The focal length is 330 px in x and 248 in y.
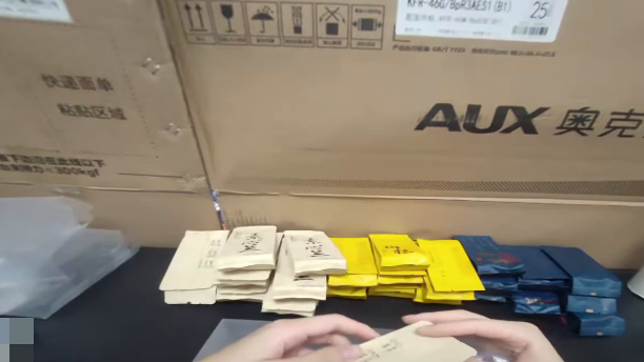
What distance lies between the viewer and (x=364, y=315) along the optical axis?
366 millimetres

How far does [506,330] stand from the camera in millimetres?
202

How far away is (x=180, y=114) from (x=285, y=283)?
0.856 feet

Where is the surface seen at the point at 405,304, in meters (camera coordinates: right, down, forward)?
(0.100, 0.195, 0.359)

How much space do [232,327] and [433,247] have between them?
25.2 centimetres

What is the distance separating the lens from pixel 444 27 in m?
0.335

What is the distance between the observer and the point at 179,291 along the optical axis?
362 millimetres

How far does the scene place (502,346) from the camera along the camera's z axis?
0.202 meters

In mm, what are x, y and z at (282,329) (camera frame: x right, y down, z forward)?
(-28, 127, 198)

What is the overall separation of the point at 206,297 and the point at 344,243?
7.26 inches

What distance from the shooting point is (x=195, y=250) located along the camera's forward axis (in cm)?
41.7

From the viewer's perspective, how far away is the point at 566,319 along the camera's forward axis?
31.6 centimetres

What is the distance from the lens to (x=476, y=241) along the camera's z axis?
0.419 metres

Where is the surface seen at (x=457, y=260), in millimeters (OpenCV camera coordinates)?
(159, 119, 357)

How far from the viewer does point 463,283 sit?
12.75 inches

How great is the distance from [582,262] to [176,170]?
1.707 feet
